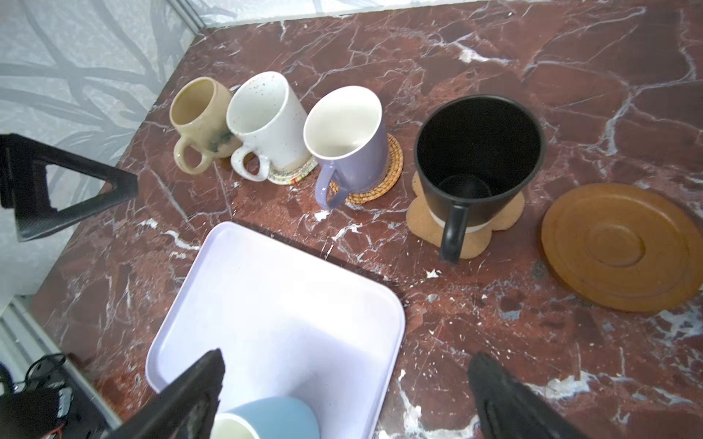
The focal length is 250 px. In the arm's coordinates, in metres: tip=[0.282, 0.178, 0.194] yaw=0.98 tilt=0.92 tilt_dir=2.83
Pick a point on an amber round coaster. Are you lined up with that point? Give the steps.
Amber round coaster: at (621, 243)
Going straight down, the gripper lands at: (399, 344)
Error right in the image ≈ 0.201 m
Error up in the image ≈ 0.077 m
Image right, in the arm's axes = (cos(yaw), sin(yaw)) = (cos(0.98), sin(0.98)) = (0.557, 0.830)
Image up, in the arm's axes = (-sin(yaw), cos(yaw)) = (-0.830, 0.557)
Move = error right × image right + error up × image up = 0.201 × (0.557, 0.830) + 0.077 × (-0.830, 0.557) = (0.048, 0.210) m
Target = tip + move = (0.282, 0.178) + (0.048, 0.210) = (0.330, 0.388) m
Length of the move = √(0.048² + 0.210²) = 0.215 m
Lined up (within 0.02 m)? 0.215 ≥ 0.02, so no
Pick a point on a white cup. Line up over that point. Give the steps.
White cup: at (276, 136)
Going straight down, the gripper lands at: (399, 344)
Error right in the image ≈ -0.116 m
Error up in the image ≈ 0.216 m
Image right, in the arm's axes = (cos(yaw), sin(yaw)) = (cos(0.98), sin(0.98)) = (0.557, 0.830)
Image up, in the arm's axes = (-sin(yaw), cos(yaw)) = (-0.830, 0.557)
Move = error right × image right + error up × image up = -0.116 × (0.557, 0.830) + 0.216 × (-0.830, 0.557) = (-0.244, 0.024) m
Target = tip + move = (0.282, 0.178) + (-0.244, 0.024) = (0.038, 0.202) m
Length of the move = √((-0.244)² + 0.024²) = 0.245 m
Lined up before moving (within 0.02 m)? 0.245 ≥ 0.02, so no
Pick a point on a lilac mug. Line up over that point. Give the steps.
Lilac mug: at (345, 136)
Going straight down, the gripper lands at: (399, 344)
Error right in the image ≈ -0.043 m
Error up in the image ≈ 0.231 m
Image right, in the arm's axes = (cos(yaw), sin(yaw)) = (cos(0.98), sin(0.98)) = (0.557, 0.830)
Image up, in the arm's axes = (-sin(yaw), cos(yaw)) = (-0.830, 0.557)
Move = error right × image right + error up × image up = -0.043 × (0.557, 0.830) + 0.231 × (-0.830, 0.557) = (-0.216, 0.093) m
Target = tip + move = (0.282, 0.178) + (-0.216, 0.093) = (0.066, 0.271) m
Length of the move = √((-0.216)² + 0.093²) = 0.235 m
Lined up before moving (within 0.02 m)? 0.235 ≥ 0.02, so no
